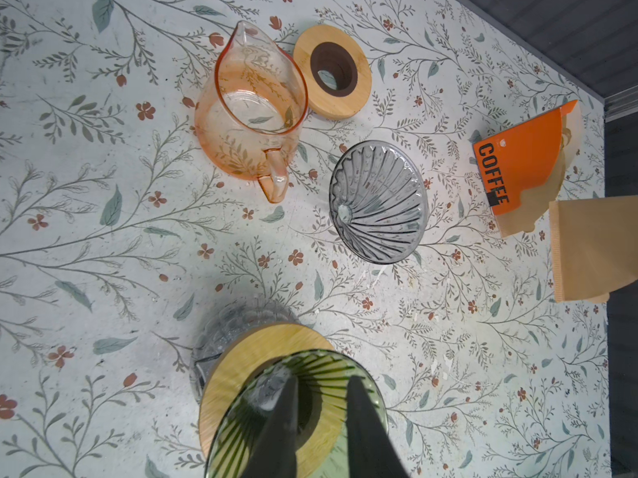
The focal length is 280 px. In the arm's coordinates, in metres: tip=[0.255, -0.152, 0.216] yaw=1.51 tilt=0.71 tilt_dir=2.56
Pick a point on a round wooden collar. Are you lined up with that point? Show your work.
Round wooden collar: pixel (270, 342)
Spot straight below the gripper: (261, 337)
Offset right in the image ≈ 0.006 m
Offset up in the image ≈ -0.003 m
Image right, in the arm's axes = (cos(yaw), sin(yaw)) = (cos(1.51), sin(1.51)) = (0.061, 0.998)
Image up, in the arm's axes = (-sin(yaw), cos(yaw)) = (-0.998, 0.061)
Move = offset right × image right + offset up × image up = 0.006 × (0.061, 0.998) + (-0.003) × (-0.998, 0.061) = (0.003, 0.006) m
Target = tip + move = (0.255, -0.152) + (0.003, 0.006) = (0.258, -0.146) m
Distance to move = √(0.003² + 0.006²) = 0.007 m
Lined up (within 0.02 m)? 0.007 < 0.02, so yes
